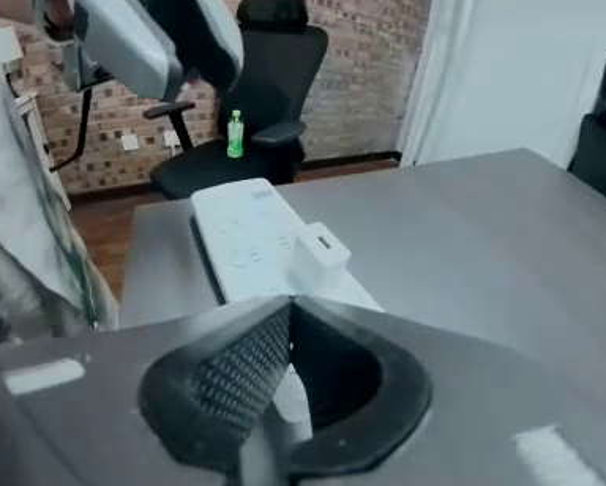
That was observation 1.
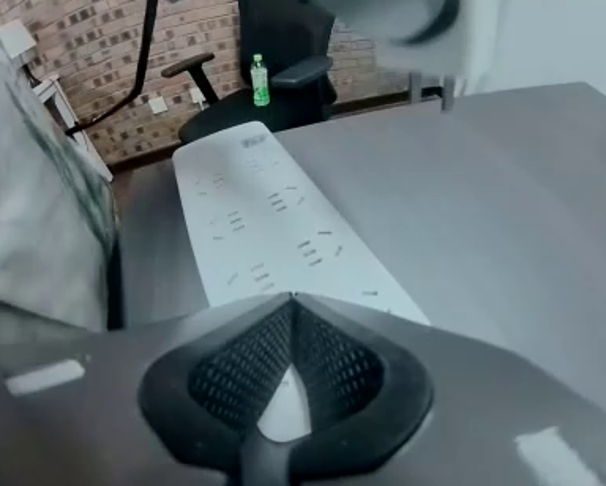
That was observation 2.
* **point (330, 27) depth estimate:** 55.3cm
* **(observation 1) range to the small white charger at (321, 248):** 14.4cm
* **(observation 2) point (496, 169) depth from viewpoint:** 17.8cm
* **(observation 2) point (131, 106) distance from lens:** 94.2cm
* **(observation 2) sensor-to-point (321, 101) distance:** 74.6cm
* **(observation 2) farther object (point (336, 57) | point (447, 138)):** point (336, 57)
